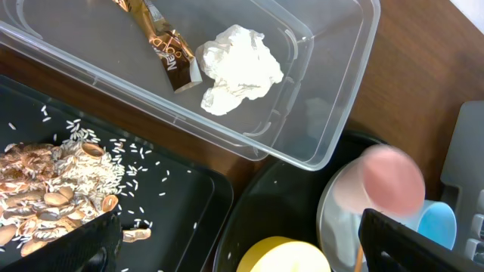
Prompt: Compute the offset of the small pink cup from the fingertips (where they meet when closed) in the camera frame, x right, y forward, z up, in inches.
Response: [6.4, 7.5, -0.8]

